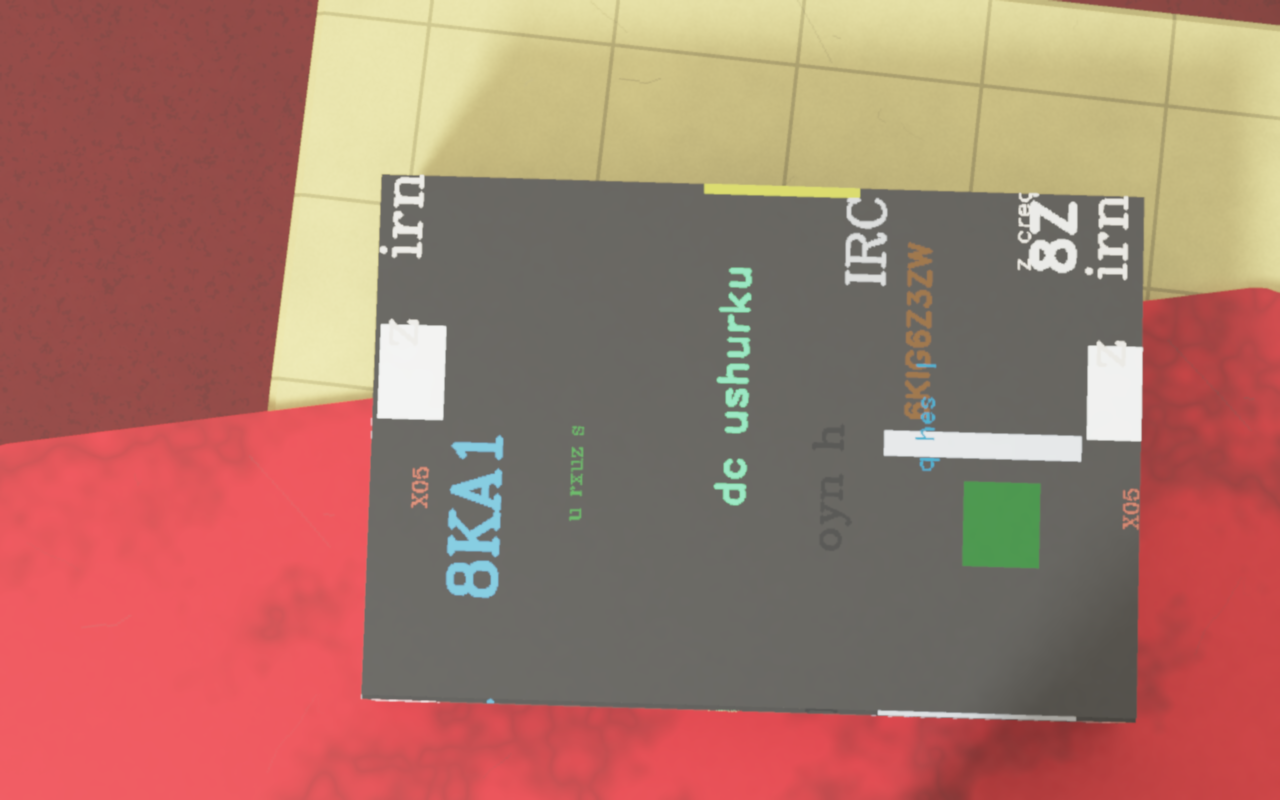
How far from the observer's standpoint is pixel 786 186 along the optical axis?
778 mm

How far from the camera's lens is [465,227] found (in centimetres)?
77.7

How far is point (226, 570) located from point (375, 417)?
0.203 feet

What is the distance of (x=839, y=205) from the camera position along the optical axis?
77.8cm

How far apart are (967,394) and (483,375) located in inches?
4.56

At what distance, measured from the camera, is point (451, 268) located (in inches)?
30.57

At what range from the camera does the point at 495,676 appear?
76.6cm

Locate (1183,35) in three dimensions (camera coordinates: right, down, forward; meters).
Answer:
(0.137, -0.092, 0.817)

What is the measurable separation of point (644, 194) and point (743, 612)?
0.103 metres

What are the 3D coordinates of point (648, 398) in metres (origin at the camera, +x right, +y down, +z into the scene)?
(0.002, 0.000, 0.773)

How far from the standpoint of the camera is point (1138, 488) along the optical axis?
77.1cm

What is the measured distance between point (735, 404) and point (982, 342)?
6.1 cm

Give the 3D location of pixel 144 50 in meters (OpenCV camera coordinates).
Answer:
(-0.234, -0.165, 1.527)

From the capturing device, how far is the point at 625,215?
2.551 ft

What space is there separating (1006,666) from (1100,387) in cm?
7.0

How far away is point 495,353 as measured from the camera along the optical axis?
0.774 meters

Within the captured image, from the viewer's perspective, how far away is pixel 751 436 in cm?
77.2

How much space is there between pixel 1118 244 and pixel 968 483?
0.224 feet
